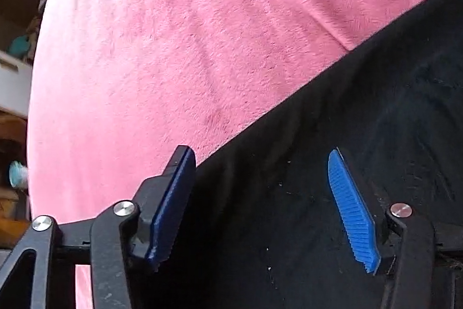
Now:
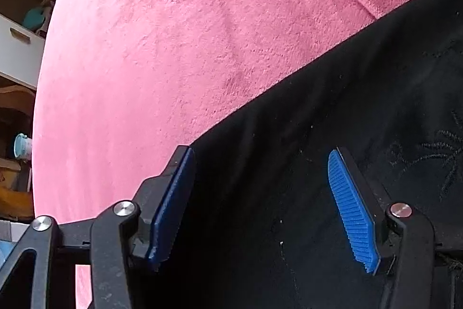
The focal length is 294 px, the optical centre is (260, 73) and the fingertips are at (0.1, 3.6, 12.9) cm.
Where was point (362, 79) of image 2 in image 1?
[334, 112]
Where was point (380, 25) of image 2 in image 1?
[353, 56]
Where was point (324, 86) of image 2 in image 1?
[298, 121]
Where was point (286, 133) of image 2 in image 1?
[265, 167]
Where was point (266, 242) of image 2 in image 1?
[252, 266]
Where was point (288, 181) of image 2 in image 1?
[268, 211]
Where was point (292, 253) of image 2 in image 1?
[280, 272]
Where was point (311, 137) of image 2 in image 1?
[290, 169]
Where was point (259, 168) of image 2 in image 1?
[241, 201]
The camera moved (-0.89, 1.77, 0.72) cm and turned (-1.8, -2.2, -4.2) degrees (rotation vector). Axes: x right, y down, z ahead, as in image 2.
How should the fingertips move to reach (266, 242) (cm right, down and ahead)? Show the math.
In image 1: (252, 266)
Lens distortion: too large to triangulate
Depth ≈ 14.3 cm
Right of the camera ≈ 0.3 cm
Down from the camera ≈ 9.3 cm
From the fingertips = (right, down, depth) − fingertips = (0.3, 9.3, 14.3) − (0.1, 3.6, 12.9) = (0.2, 5.7, 1.4) cm
Would the fingertips close on that exact spot? no
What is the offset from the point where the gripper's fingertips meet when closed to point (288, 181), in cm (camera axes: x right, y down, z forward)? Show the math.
In image 1: (268, 211)
Lens distortion: too large to triangulate
Depth ≈ 15.0 cm
Right of the camera ≈ 1.5 cm
Down from the camera ≈ 5.8 cm
From the fingertips = (right, down, depth) − fingertips = (1.5, 5.8, 15.0) − (0.1, 3.6, 12.9) = (1.4, 2.2, 2.1) cm
Would the fingertips close on that exact spot? no
